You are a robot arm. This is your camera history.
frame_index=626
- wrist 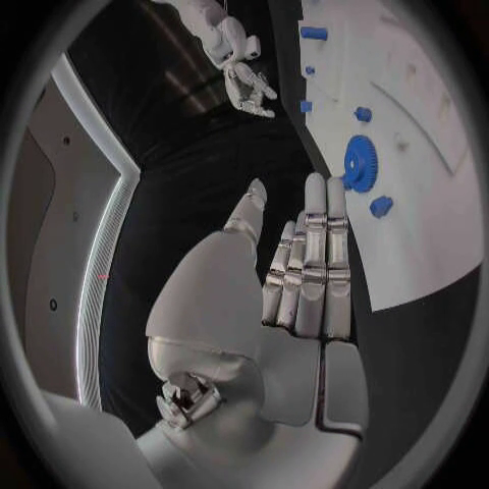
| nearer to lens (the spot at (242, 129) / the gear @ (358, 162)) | The gear @ (358, 162). |
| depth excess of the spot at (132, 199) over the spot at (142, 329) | 26.2in. |
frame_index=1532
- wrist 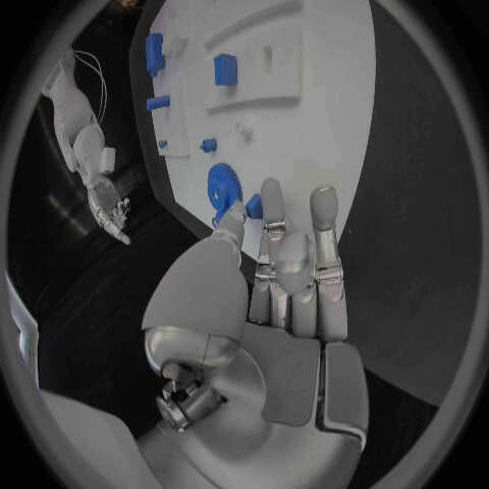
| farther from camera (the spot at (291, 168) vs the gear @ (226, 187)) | The gear @ (226, 187). |
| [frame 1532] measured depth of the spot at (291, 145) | 4.1in. |
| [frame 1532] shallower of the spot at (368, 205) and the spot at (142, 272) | The spot at (368, 205). |
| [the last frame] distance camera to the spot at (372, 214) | 3.4in. |
